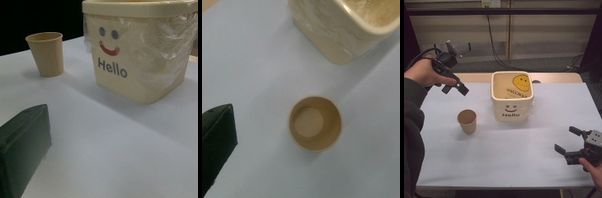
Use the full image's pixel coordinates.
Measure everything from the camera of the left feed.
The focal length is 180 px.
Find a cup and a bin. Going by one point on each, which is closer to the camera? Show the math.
Cup: pixel (45, 54), depth ≈ 35.7 cm
Bin: pixel (137, 62), depth ≈ 25.5 cm
Depths: 25.5 < 35.7
Closer: bin
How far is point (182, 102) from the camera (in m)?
0.294
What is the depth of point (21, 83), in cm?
37.1
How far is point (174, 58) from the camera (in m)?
0.263
